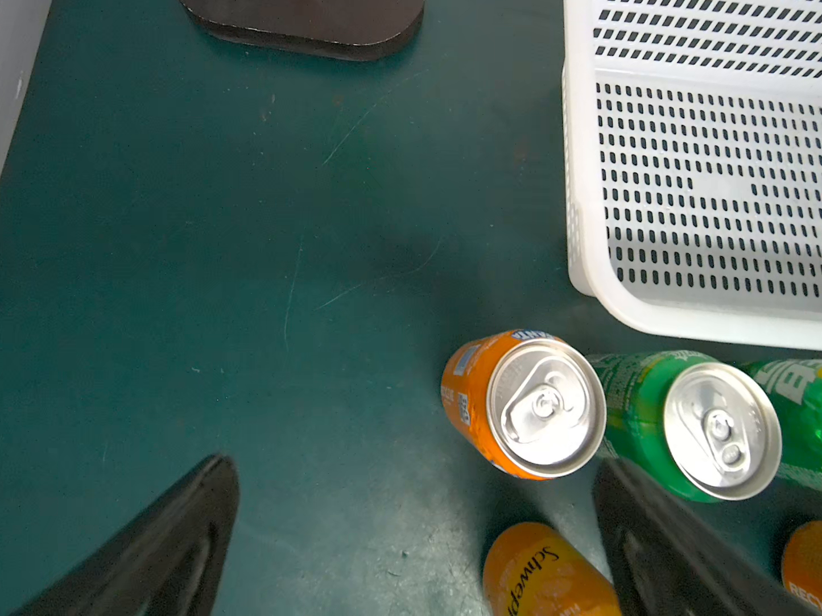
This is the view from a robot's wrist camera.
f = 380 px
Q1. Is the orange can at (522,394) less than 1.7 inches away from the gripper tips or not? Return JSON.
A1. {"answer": false}

